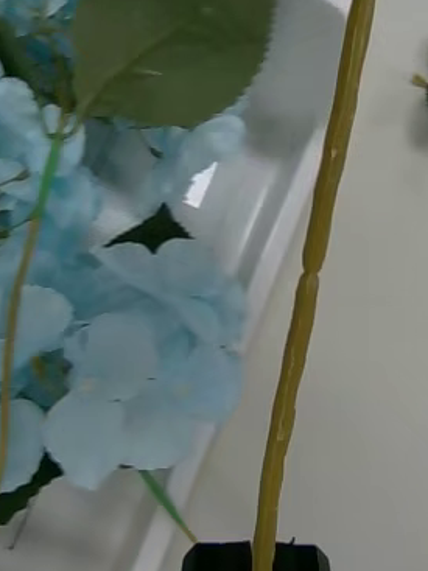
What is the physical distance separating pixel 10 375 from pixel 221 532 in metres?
0.18

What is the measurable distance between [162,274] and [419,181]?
0.24m

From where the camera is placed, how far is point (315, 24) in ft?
1.00

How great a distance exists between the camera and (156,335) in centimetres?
25.2

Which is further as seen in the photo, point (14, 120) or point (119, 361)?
point (14, 120)

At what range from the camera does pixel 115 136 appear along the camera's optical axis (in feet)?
1.20

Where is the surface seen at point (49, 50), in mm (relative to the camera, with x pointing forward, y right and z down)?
(298, -80, -115)

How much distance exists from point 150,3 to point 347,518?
315 mm

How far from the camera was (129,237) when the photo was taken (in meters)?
0.35

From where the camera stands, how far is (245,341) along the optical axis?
1.118 feet

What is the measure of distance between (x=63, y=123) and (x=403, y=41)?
0.933 feet

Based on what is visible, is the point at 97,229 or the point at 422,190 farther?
the point at 422,190

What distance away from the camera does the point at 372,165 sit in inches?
16.59

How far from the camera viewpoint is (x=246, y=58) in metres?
0.28

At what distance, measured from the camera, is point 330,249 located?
403 mm

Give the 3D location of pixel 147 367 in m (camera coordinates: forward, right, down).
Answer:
(0.246, -0.026, 0.032)

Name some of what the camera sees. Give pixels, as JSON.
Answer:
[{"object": "blue flower stem", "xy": [315, 271]}]

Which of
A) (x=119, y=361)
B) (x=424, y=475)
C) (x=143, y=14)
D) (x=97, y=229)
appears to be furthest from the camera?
(x=424, y=475)
